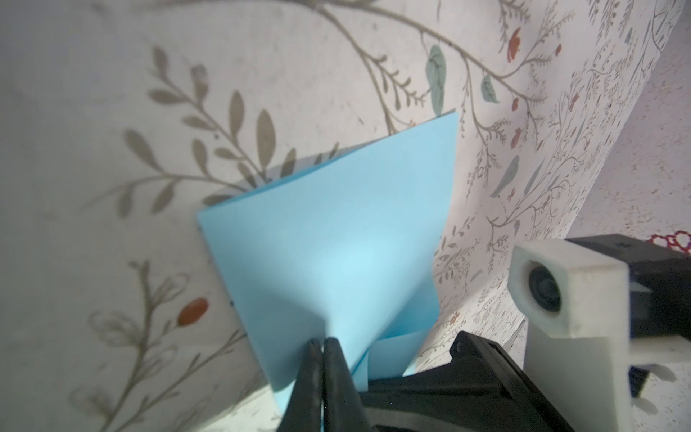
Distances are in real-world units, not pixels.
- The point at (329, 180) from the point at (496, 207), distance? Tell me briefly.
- Approximately 15.2 centimeters.
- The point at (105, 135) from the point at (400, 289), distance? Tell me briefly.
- Approximately 11.9 centimeters.
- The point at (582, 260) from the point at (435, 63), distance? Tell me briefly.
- Approximately 9.0 centimeters.
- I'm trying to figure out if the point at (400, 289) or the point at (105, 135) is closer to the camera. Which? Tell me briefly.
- The point at (105, 135) is nearer the lens.
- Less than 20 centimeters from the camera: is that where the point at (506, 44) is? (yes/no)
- yes
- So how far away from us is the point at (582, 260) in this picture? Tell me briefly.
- It's roughly 9.2 centimeters from the lens.
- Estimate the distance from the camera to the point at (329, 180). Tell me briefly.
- Around 7.0 centimeters.
